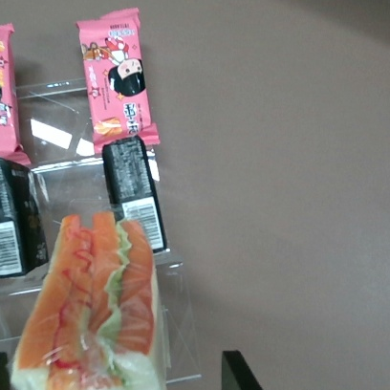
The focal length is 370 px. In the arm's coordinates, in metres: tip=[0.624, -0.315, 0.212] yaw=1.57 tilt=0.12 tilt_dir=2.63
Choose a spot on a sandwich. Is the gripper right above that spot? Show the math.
Sandwich: pixel (100, 334)
Going straight down, the gripper lands at: (118, 355)
Gap right in the picture ≈ -0.005 m
Gap up in the picture ≈ 0.018 m
Picture right, in the arm's axes = (cos(yaw), sin(yaw)) = (cos(1.57), sin(1.57)) = (0.001, 1.000)
Picture up, in the arm's axes = (-sin(yaw), cos(yaw)) = (-1.000, 0.001)
Move = gap right · picture right + gap up · picture up = -0.005 · (0.001, 1.000) + 0.018 · (-1.000, 0.001) = (-0.018, -0.005) m
Target = tip + move = (0.624, -0.315) + (-0.018, -0.005) = (0.606, -0.320) m
Length of the move = √((-0.018)² + (-0.005)²) = 0.019 m
Lined up (within 0.02 m)? 0.019 < 0.02, so yes
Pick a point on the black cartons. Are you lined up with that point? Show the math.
Black cartons: pixel (6, 229)
Going straight down, the gripper lands at: (118, 355)
Gap right in the picture ≈ -0.067 m
Gap up in the picture ≈ 0.052 m
Picture right, in the arm's axes = (cos(yaw), sin(yaw)) = (cos(1.57), sin(1.57)) = (0.001, 1.000)
Picture up, in the arm's axes = (-sin(yaw), cos(yaw)) = (-1.000, 0.001)
Move = gap right · picture right + gap up · picture up = -0.067 · (0.001, 1.000) + 0.052 · (-1.000, 0.001) = (-0.052, -0.067) m
Target = tip + move = (0.624, -0.315) + (-0.052, -0.067) = (0.572, -0.382) m
Length of the move = √((-0.052)² + (-0.067)²) = 0.085 m
Lined up (within 0.02 m)? 0.085 ≥ 0.02, so no
